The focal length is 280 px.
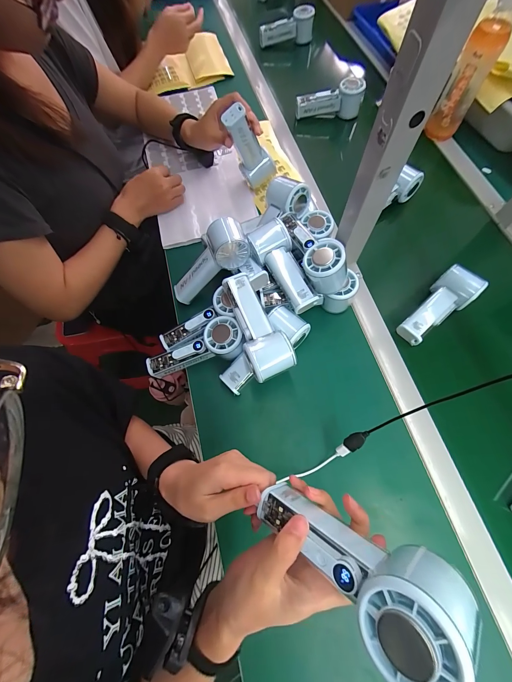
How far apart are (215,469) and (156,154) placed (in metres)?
0.696

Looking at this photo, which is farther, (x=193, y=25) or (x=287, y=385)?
(x=193, y=25)

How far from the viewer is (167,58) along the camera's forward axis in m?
0.771

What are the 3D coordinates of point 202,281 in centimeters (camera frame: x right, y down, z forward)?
(-8.8, -9.8, 45.2)

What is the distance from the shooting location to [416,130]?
0.297 metres

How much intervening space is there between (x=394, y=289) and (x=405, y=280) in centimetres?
6.0

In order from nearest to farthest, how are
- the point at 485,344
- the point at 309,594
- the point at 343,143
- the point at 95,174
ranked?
the point at 309,594 → the point at 95,174 → the point at 485,344 → the point at 343,143

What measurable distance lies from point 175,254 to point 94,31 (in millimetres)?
573

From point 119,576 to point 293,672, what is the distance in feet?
0.807

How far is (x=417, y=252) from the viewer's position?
3.253ft

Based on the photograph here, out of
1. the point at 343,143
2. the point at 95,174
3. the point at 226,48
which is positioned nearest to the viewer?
the point at 95,174

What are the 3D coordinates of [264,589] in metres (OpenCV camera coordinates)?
(0.006, 0.180, 0.200)

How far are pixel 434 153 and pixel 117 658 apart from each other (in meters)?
1.052

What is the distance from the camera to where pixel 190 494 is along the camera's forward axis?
0.264 meters

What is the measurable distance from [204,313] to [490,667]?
0.550 metres

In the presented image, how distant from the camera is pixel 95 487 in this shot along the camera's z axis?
10.69 inches

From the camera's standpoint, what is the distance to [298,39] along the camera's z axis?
2.671 feet

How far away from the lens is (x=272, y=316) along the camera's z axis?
1.358 ft

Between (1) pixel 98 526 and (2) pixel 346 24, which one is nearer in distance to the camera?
(1) pixel 98 526

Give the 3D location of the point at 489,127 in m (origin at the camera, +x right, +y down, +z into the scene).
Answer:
(0.498, -0.455, 0.589)

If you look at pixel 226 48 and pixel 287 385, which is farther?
pixel 226 48

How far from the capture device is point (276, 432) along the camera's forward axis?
408mm

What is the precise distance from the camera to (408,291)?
1.091 m
